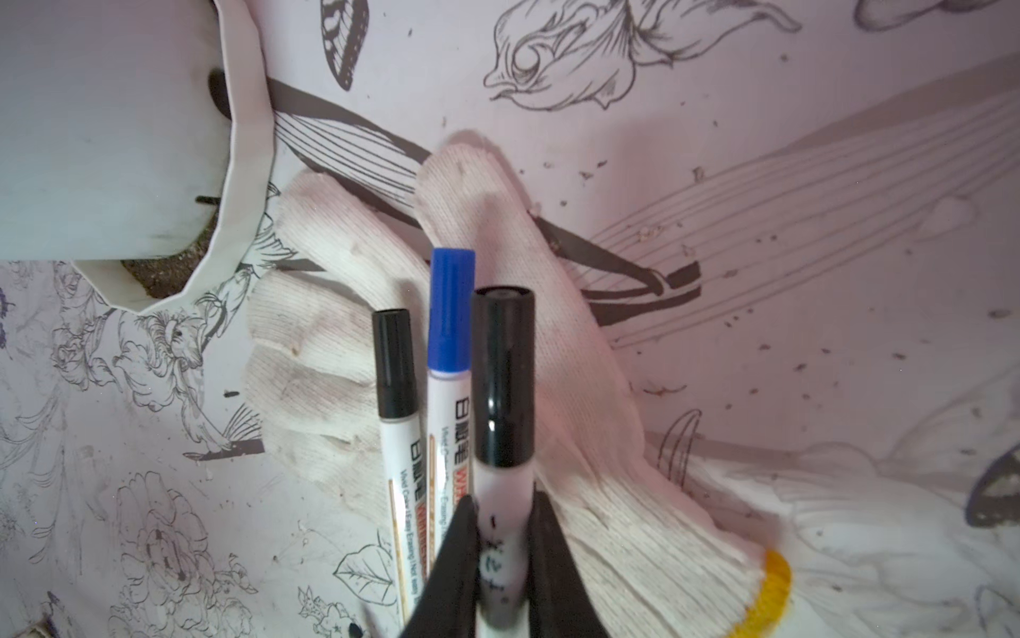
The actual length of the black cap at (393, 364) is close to 3.5 cm.
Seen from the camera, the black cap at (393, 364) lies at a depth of 12.2 cm.
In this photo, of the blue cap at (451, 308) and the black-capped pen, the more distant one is the blue cap.
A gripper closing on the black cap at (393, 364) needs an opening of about 1.3 cm.
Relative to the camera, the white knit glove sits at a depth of 11.1 cm.
